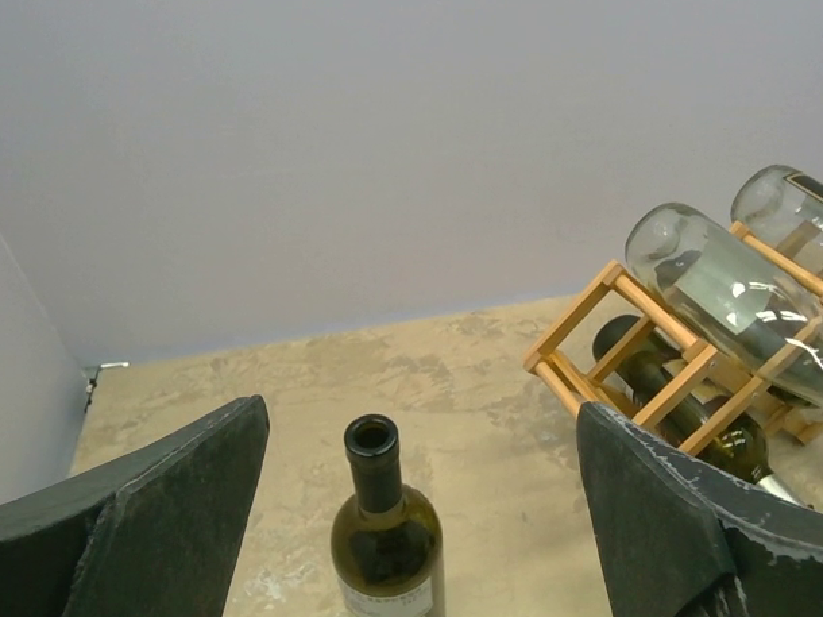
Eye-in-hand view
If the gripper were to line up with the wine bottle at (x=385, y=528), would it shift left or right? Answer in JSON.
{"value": "left"}
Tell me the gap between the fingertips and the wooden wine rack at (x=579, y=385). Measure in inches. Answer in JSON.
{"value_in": 15.4}
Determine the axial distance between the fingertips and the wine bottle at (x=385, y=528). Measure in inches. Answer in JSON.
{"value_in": 2.3}
